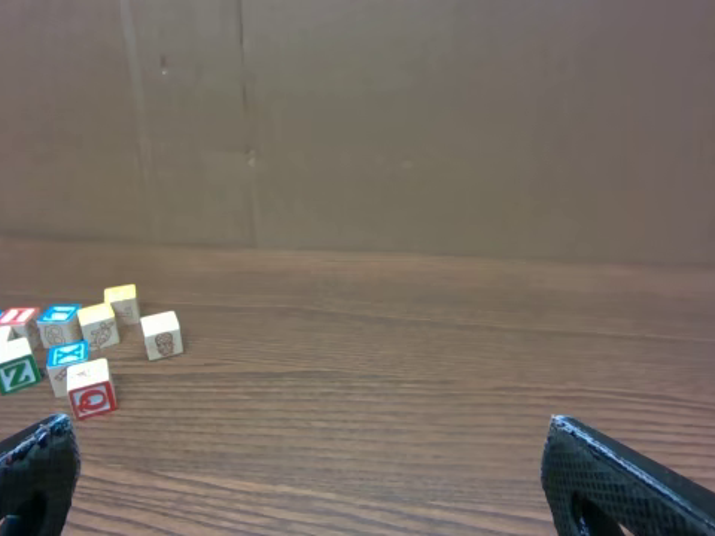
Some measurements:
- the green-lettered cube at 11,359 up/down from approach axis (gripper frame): down: 0.158 m
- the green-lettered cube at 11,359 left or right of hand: left
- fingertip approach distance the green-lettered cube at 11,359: 0.247 m
